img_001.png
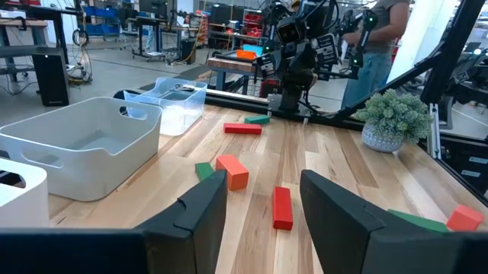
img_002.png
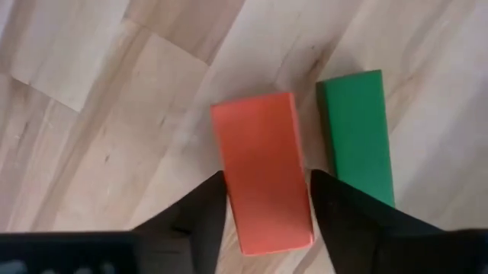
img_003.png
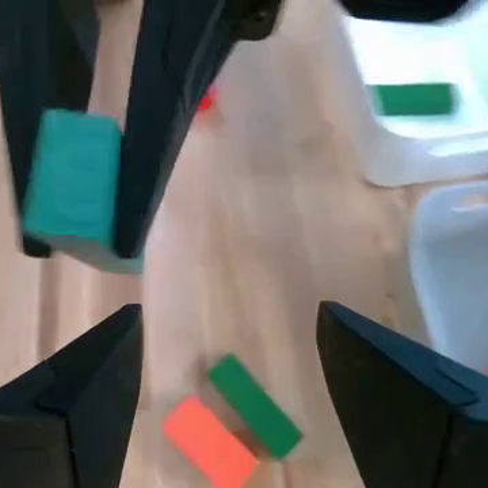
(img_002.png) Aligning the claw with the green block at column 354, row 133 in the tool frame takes 3.4 centimeters to the right and 2.2 centimeters up.
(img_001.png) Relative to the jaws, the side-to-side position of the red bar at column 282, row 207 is 4.0 centimeters to the right.
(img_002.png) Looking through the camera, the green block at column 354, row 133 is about 10.3 centimeters away.
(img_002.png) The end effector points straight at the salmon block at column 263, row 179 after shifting 0.5 centimeters to the left and 1.0 centimeters up.
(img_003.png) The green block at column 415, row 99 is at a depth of 39.3 centimeters.
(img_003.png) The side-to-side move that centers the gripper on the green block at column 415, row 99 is 19.0 centimeters to the right.
